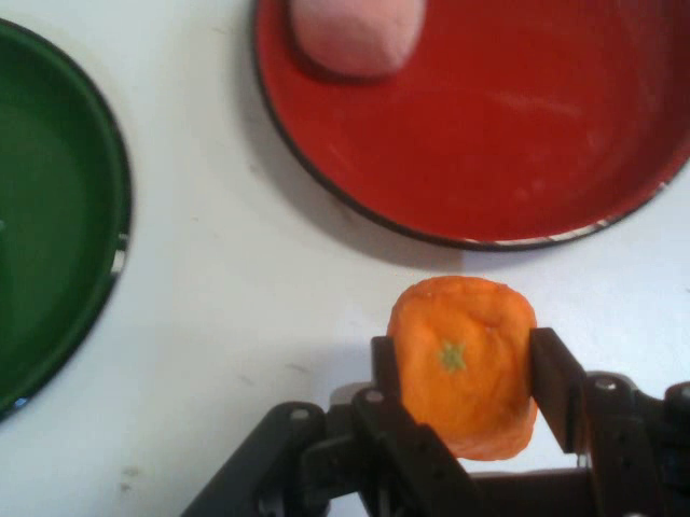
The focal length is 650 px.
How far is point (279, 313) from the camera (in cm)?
32.5
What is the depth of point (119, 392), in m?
0.311
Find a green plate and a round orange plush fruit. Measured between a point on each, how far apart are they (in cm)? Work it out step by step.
Green plate: pixel (66, 205), depth ≈ 32.7 cm
Round orange plush fruit: pixel (458, 329), depth ≈ 18.2 cm
Offset across the image ≈ 17.7 cm
Depth offset = 32.7 - 18.2 = 14.5 cm
Total distance = sqrt(offset across the image^2 + depth offset^2) = sqrt(17.7^2 + 14.5^2) = 22.9 cm
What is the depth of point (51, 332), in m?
0.302
